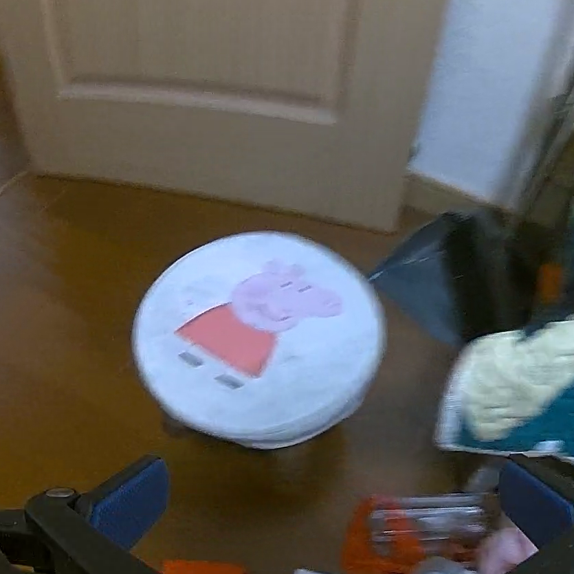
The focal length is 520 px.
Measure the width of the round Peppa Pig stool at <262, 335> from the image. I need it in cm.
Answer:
27.9 cm
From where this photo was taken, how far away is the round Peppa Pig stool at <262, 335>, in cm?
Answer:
56.8 cm
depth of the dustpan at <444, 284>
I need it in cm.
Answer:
84.9 cm
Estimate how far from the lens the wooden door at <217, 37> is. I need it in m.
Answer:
0.680 m
